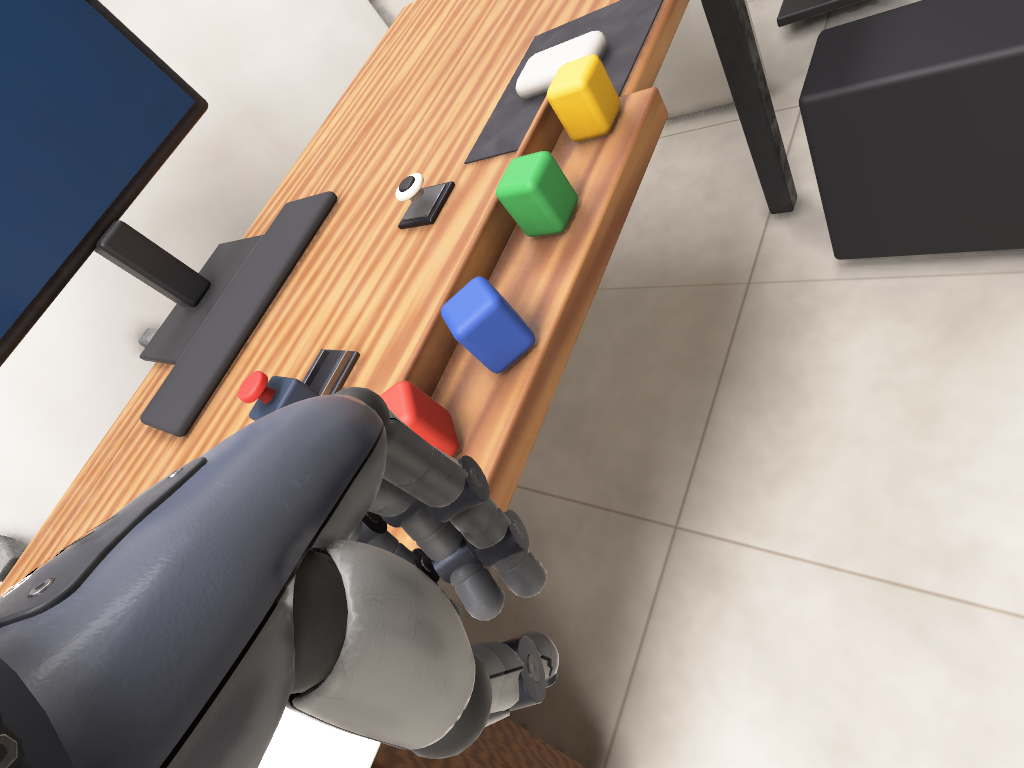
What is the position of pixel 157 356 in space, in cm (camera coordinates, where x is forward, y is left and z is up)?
(101.2, 63.7, 4.9)

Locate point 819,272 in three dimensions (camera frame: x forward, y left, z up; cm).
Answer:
(122.8, -67.1, 24.3)

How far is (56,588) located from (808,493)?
3.684ft

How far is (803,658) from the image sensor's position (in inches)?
35.12

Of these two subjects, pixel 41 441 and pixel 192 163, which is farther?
pixel 192 163

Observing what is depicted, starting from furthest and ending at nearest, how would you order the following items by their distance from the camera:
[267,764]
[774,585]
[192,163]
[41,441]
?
1. [192,163]
2. [41,441]
3. [774,585]
4. [267,764]

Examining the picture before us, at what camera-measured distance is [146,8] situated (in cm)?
136.2

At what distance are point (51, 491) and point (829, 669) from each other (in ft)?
5.307

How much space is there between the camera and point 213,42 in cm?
147.8

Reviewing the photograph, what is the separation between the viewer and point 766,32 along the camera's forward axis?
69.39 inches

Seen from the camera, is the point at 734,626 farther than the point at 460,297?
Yes

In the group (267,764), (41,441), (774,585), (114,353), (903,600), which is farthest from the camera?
(114,353)

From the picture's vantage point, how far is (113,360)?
53.76 inches

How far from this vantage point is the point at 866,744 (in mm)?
801

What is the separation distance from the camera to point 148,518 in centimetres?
8.6

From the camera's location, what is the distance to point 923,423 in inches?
38.10

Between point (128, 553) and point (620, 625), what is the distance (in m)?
1.120

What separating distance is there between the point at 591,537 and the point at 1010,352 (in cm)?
81.3

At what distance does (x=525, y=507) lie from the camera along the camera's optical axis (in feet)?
4.395

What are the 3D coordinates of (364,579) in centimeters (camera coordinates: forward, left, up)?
(9.4, 2.5, -3.3)

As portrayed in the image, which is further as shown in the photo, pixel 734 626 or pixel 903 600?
pixel 734 626

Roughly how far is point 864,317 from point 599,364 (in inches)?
22.88

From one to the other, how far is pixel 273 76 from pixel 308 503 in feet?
6.115
